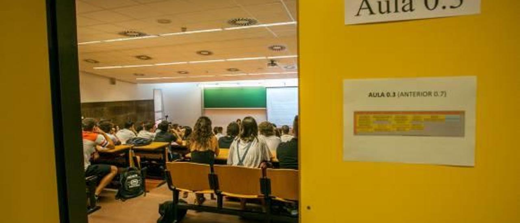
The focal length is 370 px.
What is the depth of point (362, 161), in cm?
182.2
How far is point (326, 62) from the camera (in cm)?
181.0
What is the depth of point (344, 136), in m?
1.822
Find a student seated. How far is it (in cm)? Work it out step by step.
Position in the image: (203, 146)
Edges: (201, 204), (204, 116)
Size in the image = √((204 − 201)² + (204 − 116)²) = 88 px
Real size ≈ 114.8 cm
Depth = focal length × real size ÷ size in the image = 370 × 114.8 ÷ 88 = 482.7 cm
